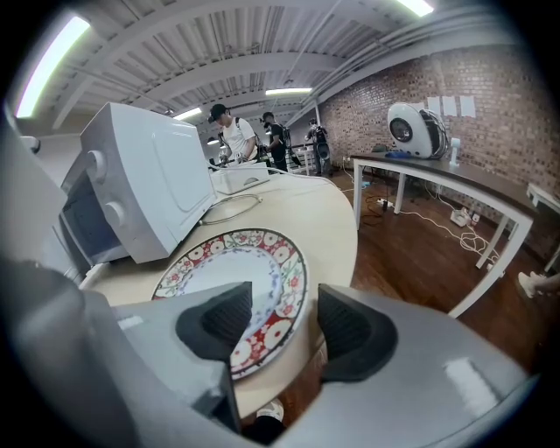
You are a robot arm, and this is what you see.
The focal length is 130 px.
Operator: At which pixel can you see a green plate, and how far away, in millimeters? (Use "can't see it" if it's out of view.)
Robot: can't see it
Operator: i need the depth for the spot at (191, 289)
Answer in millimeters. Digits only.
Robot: 133
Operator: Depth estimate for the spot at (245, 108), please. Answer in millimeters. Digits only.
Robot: 3468
